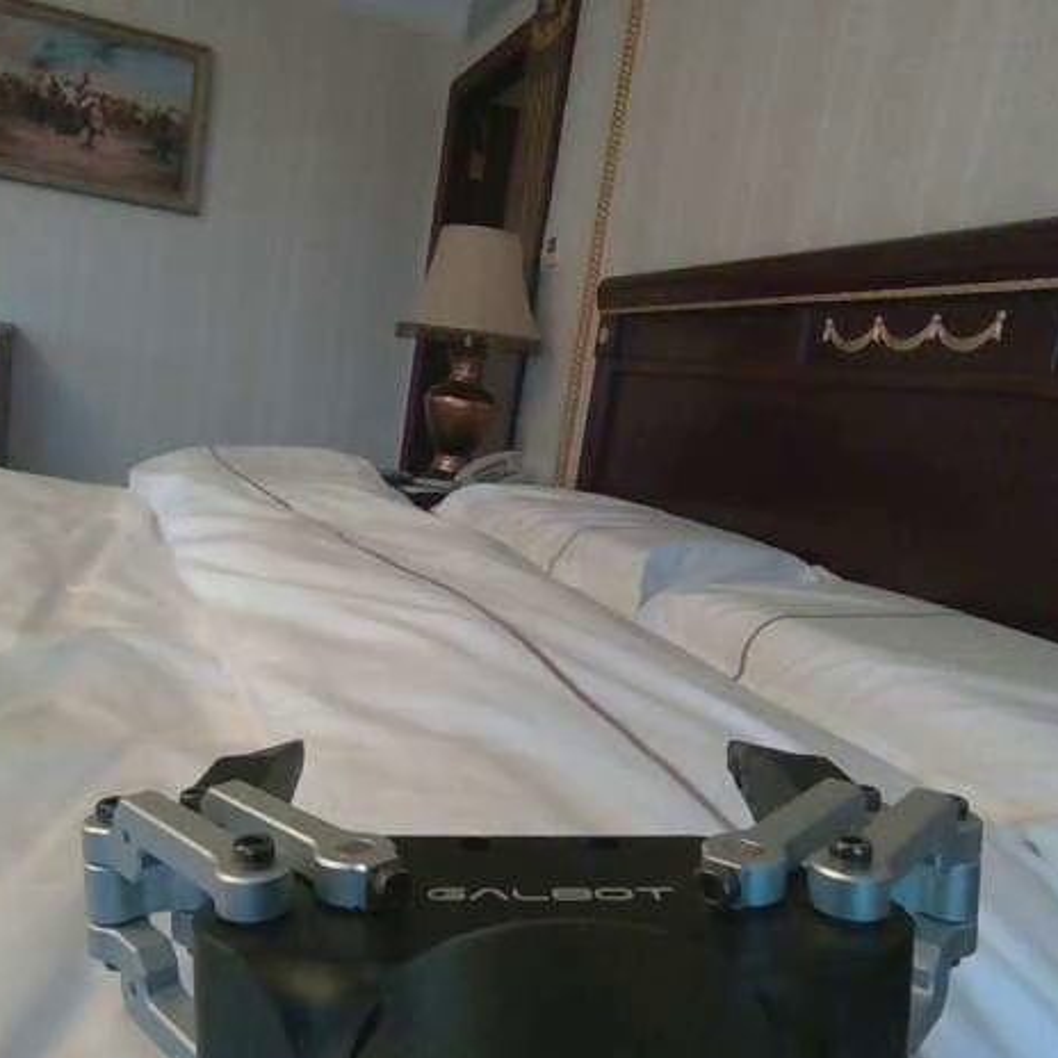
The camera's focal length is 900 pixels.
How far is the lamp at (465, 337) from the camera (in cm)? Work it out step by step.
True size ≈ 58.9 cm
Edges: (427, 423), (512, 234)
Size in the image = √((512 - 427)² + (423 - 234)²) = 207 px
Depth = focal length · true size / size in the image = 900 · 58.9 / 207 = 256.1 cm
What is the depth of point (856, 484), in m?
1.46
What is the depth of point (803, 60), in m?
1.70
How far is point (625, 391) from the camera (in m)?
2.14
